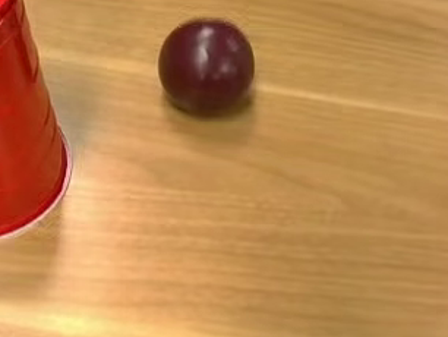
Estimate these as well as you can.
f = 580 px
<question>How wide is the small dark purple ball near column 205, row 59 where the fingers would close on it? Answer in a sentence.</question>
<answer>The small dark purple ball near column 205, row 59 is approximately 5.2 cm in width.</answer>
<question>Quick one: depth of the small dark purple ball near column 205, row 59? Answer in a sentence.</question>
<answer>From the viewpoint of this photo, the small dark purple ball near column 205, row 59 is 30.3 cm away.</answer>
